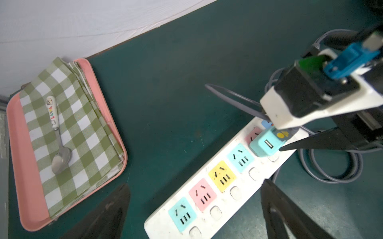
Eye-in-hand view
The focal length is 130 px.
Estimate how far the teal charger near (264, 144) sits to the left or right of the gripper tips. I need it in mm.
right: 104mm
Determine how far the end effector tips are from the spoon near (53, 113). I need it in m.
0.381m
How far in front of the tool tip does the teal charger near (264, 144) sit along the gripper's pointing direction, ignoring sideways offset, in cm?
8.4cm
